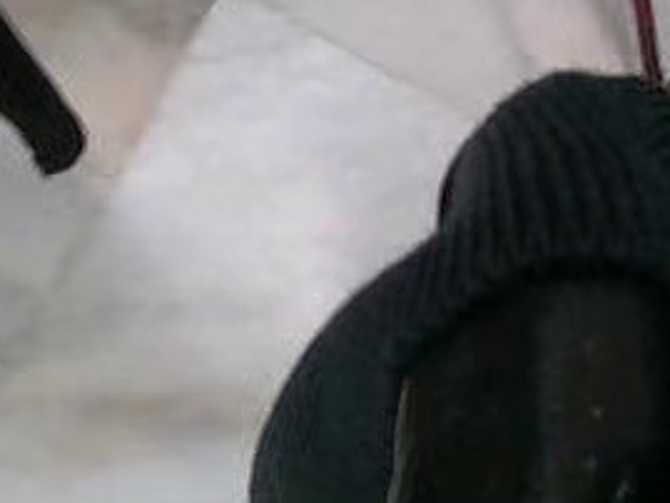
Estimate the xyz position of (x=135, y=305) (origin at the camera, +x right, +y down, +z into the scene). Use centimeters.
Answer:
(-15.7, 4.1, 84.9)

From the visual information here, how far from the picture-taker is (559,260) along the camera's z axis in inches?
2.38

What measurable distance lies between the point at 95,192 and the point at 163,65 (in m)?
0.138

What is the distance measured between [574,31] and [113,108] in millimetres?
431

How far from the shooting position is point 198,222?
0.876m

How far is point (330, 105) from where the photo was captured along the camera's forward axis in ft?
3.000

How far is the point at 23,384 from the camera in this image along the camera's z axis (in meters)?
0.829

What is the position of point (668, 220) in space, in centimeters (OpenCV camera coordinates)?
(2.1, -0.2, 6.2)

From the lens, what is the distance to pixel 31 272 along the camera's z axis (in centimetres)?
87.3

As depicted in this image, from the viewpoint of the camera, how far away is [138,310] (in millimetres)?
848

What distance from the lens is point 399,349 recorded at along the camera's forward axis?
66 millimetres

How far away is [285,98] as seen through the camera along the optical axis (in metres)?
0.923

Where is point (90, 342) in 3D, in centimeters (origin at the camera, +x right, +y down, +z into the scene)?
(-18.9, 6.9, 83.9)

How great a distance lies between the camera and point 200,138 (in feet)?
2.994
